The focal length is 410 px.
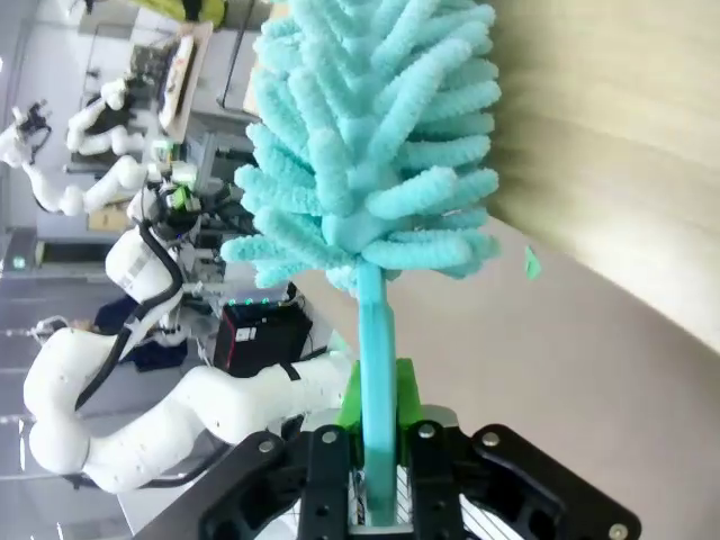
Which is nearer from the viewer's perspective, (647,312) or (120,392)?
(647,312)

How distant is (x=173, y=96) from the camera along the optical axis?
1.654 metres

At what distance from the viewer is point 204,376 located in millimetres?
719

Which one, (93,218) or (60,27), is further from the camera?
(60,27)

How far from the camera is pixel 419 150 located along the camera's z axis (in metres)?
0.116

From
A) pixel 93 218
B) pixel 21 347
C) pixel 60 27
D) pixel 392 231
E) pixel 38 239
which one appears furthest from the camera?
pixel 38 239

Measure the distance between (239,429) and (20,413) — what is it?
3.136 m

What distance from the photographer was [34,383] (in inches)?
21.37

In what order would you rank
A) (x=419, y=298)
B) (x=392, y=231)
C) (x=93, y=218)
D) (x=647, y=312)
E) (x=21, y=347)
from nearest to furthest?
(x=392, y=231) < (x=647, y=312) < (x=419, y=298) < (x=93, y=218) < (x=21, y=347)

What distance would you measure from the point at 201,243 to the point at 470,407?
1817 millimetres

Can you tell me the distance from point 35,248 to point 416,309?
18.295ft

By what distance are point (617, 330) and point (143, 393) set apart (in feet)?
12.166

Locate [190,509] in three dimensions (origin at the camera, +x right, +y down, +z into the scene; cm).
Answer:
(-3.8, 5.2, 7.6)

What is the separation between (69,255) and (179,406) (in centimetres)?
505.5

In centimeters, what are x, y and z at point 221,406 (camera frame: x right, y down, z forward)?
(-24.2, 22.2, 65.3)

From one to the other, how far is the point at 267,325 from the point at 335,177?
6.968 ft

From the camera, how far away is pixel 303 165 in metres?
0.124

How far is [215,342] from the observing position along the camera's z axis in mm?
2420

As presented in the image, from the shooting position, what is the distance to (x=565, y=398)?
429mm

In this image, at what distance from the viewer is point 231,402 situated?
2.153ft

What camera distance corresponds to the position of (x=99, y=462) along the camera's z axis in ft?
1.814

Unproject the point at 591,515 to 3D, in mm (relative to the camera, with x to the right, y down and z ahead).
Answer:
(50, 51, 67)

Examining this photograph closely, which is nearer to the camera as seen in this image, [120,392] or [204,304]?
[204,304]
